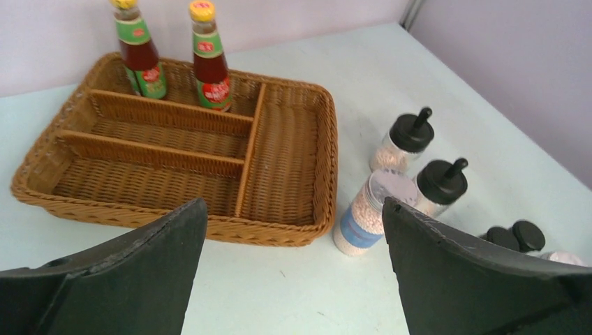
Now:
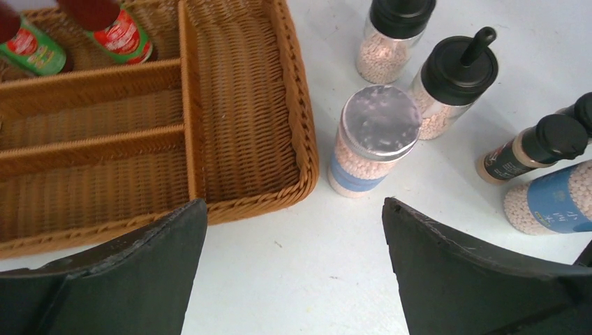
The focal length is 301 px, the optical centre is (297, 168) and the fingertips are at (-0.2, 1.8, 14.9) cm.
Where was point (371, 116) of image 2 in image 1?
[386, 186]
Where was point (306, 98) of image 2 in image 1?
[335, 169]
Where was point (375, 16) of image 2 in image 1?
[394, 133]
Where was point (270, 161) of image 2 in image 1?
[293, 209]
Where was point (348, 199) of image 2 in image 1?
[344, 255]
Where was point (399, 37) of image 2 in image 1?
[407, 150]
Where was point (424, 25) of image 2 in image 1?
[424, 148]
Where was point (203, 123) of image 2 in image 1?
[250, 166]
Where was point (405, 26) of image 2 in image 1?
[412, 145]
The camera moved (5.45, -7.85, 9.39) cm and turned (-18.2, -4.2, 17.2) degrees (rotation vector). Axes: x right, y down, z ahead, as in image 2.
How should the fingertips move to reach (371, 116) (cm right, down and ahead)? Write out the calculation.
Same point in image 1: (386, 186)
Lens distortion: small
Corrected for the turn = (386, 186) rotated by (18.2, 4.2, -17.2) degrees = (402, 56)
Disparity in y = 56 - 116 = -60 px
Pixels from centre = 56 - 168 = -112 px
Depth = (focal length · move down - pixels from centre · move ahead) / disparity = (301 · (-7.85) - (-112) · 9.39) / (-60) = (-2362.85 - (-1051.68)) / (-60) = -1311.17 / (-60) = 21.9 cm
Right of the camera = (x - centre x) · depth / focal length = (371 - 297) · 21.9 / 301 = 5.4 cm
Down from the camera = (y - centre y) · depth / focal length = (116 - 168) · 21.9 / 301 = -3.8 cm
Offset = (right, down, depth) - fingertips = (5.4, -3.8, 21.9) - (-0.2, 1.8, 14.9) = (5.6, -5.6, 7.0) cm
Between the fingers? no
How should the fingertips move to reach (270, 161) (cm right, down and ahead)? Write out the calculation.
Same point in image 1: (293, 209)
Lens distortion: small
Corrected for the turn = (293, 209) rotated by (18.2, 4.2, -17.2) degrees = (313, 110)
Disparity in y = 110 - 161 = -51 px
Pixels from centre = 110 - 168 = -58 px
Depth = (focal length · move down - pixels from centre · move ahead) / disparity = (301 · (-7.85) - (-58) · 9.39) / (-51) = (-2362.85 - (-544.62)) / (-51) = -1818.23 / (-51) = 35.7 cm
Right of the camera = (x - centre x) · depth / focal length = (270 - 297) · 35.7 / 301 = -3.2 cm
Down from the camera = (y - centre y) · depth / focal length = (161 - 168) · 35.7 / 301 = -0.8 cm
Offset = (right, down, depth) - fingertips = (-3.2, -0.8, 35.7) - (-0.2, 1.8, 14.9) = (-3.0, -2.6, 20.8) cm
Between the fingers? no
